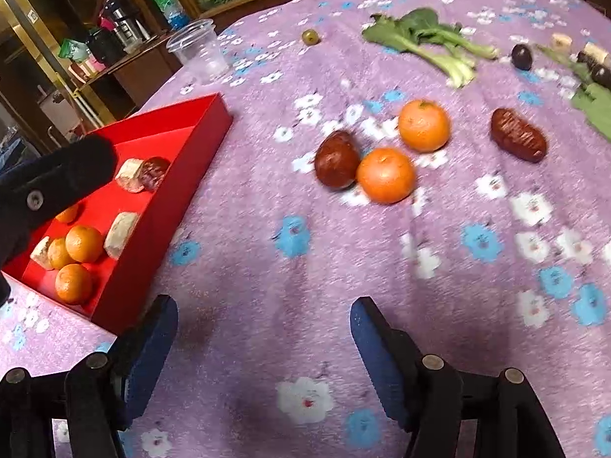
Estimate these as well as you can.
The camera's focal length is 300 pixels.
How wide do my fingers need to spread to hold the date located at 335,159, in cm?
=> 2.8 centimeters.
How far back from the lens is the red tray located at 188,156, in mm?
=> 243 millimeters.
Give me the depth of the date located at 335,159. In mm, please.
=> 172 millimeters.
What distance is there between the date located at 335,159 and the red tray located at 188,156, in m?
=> 0.127 meters.
